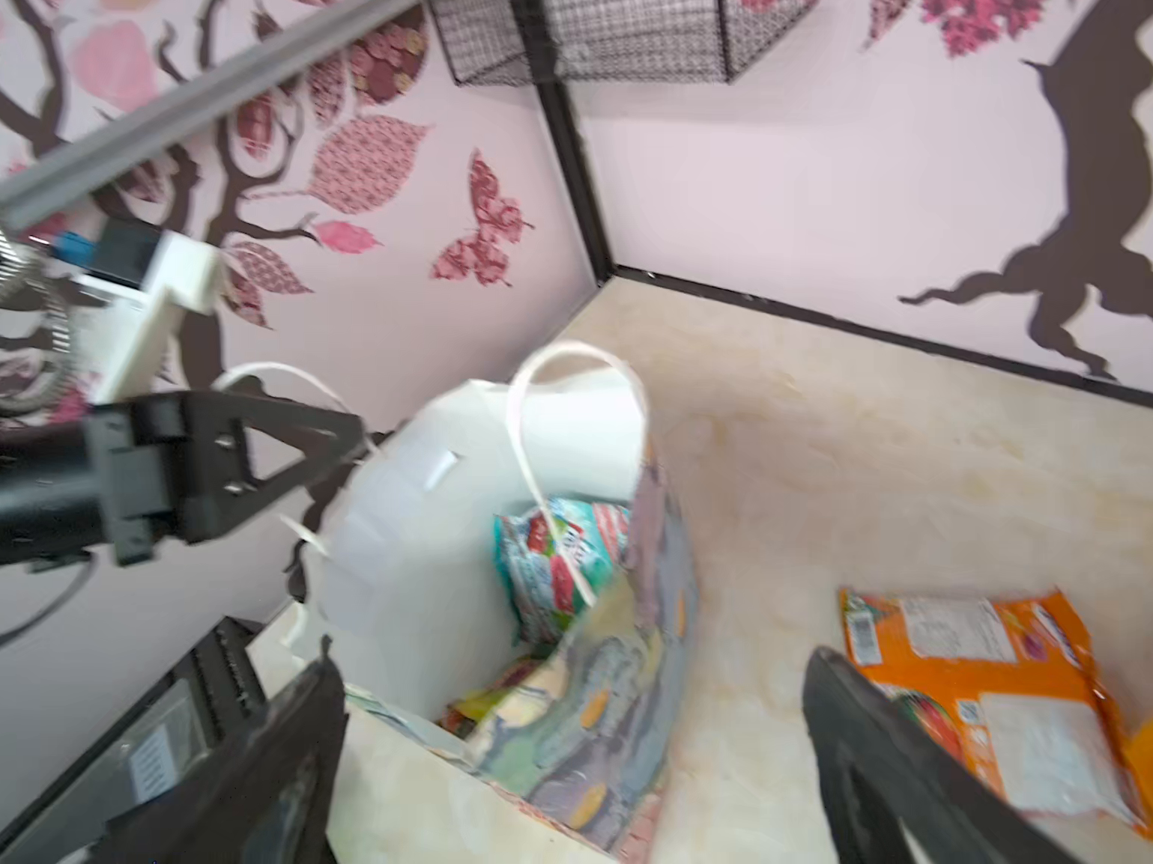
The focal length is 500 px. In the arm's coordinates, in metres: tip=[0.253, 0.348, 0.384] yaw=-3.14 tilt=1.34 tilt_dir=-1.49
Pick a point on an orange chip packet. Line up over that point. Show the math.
Orange chip packet: at (984, 668)
Going straight down, the gripper lands: below the picture
Error right in the picture ≈ 0.188 m
Error up in the picture ≈ 0.102 m
Picture right, in the arm's axes = (cos(yaw), sin(yaw)) = (cos(-3.14), sin(-3.14)) = (-1.000, -0.002)
Picture up, in the arm's axes = (-sin(yaw), cos(yaw)) = (0.002, -1.000)
Move = error right · picture right + error up · picture up = 0.188 · (-1.000, -0.002) + 0.102 · (0.002, -1.000) = (-0.188, -0.102) m
New position = tip + move = (0.253, 0.348) + (-0.188, -0.102) = (0.065, 0.246) m
Distance to move = √((-0.188)² + (-0.102)²) = 0.214 m
Lined up before moving (within 0.02 m)? 0.214 ≥ 0.02, so no
